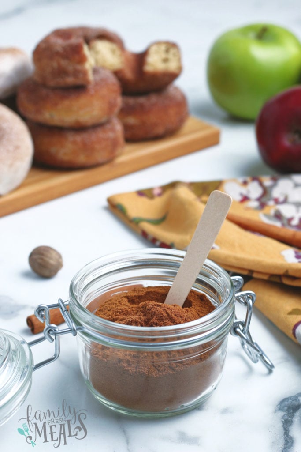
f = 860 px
Looking at the wooden spoon, how wide is it? In cm, please. Digits only. 1.2
How much distance separates the camera from the wooden spoon? In cm, please. Digits only. 49.2
How far is the glass jar at (150, 349) from where the picture was taken? In cm, please. Digits only. 45.6
Is the width of the glass jar at (150, 349) above 5.3 cm? Reply YES or NO. YES
